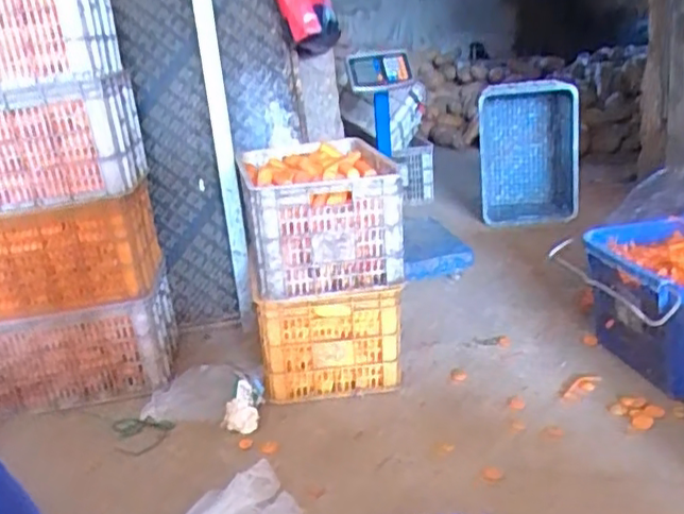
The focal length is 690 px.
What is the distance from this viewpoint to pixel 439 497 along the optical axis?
4.525 feet

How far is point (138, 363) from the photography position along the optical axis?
1.80m

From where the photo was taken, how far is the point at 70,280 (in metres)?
1.75

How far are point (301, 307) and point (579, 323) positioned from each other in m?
0.83

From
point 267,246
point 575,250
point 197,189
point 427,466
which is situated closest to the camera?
point 427,466

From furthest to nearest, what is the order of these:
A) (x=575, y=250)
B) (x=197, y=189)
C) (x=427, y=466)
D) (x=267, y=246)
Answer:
(x=197, y=189) → (x=575, y=250) → (x=267, y=246) → (x=427, y=466)

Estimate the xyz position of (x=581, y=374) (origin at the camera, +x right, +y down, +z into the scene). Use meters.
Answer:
(0.585, 0.287, 1.694)

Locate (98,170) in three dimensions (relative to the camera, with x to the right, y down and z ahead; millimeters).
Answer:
(-604, -214, 1717)

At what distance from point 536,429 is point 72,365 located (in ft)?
3.81

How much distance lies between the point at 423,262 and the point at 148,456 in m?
1.08

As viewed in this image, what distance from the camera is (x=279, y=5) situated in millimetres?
2476

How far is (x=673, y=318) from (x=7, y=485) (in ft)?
4.61

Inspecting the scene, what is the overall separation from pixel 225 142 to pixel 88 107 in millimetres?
535

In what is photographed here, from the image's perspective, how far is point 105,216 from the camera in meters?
1.76

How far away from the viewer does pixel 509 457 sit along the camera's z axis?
141.3cm

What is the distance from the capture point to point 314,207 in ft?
5.31

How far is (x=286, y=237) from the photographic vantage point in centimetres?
160.8

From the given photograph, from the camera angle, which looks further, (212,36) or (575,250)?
(212,36)

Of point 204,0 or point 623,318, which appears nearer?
point 623,318

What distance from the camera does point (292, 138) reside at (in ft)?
7.65

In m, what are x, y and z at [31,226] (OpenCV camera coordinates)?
(-0.767, -0.075, 1.712)

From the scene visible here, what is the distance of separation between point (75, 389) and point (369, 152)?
3.340ft

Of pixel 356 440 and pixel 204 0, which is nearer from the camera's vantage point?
pixel 356 440
